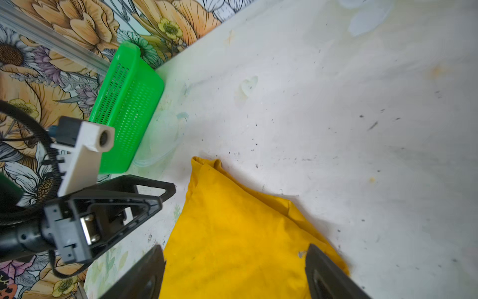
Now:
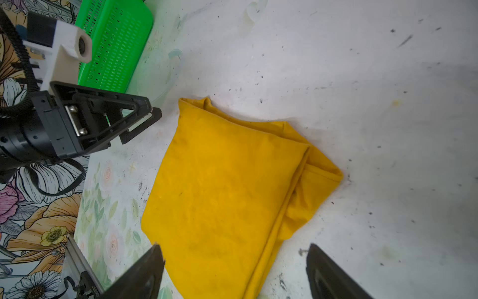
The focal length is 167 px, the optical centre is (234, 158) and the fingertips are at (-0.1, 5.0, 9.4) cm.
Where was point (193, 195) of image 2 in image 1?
[205, 262]
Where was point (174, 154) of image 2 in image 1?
[190, 213]
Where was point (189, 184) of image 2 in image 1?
[202, 250]
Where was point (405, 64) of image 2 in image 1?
[375, 146]
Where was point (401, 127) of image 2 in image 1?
[380, 203]
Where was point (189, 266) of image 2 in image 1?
out of view
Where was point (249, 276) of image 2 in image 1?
out of view
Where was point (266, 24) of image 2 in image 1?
[257, 99]
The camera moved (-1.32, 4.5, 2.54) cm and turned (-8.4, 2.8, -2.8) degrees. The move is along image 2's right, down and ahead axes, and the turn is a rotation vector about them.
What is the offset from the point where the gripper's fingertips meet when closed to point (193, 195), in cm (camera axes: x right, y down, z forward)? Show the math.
Same point in image 1: (205, 262)
Lens distortion: small, but non-square pixels can throw off triangulation
Depth by eye ≈ 22.4 cm
Right of the camera ≈ -5.4 cm
Down from the camera ≈ 4.6 cm
Offset = (right, down, depth) − fingertips = (-5.4, 4.6, 22.4) − (-0.1, 5.0, 9.4) = (-5.3, -0.4, 13.0) cm
Between the fingers? no
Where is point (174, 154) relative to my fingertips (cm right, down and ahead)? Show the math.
Same point in image 1: (190, 213)
Lens distortion: small, but non-square pixels can throw off triangulation
Depth by eye ≈ 26.0 cm
Right of the camera = (x − centre x) × depth / focal length = (174 − 234) × 26.0 / 167 = -9.3 cm
Down from the camera = (y − centre y) × depth / focal length = (154 − 158) × 26.0 / 167 = -0.6 cm
Offset = (right, down, depth) − fingertips = (-9.3, -0.6, 26.0) − (-0.1, 5.0, 9.4) = (-9.2, -5.6, 16.6) cm
Between the fingers? no
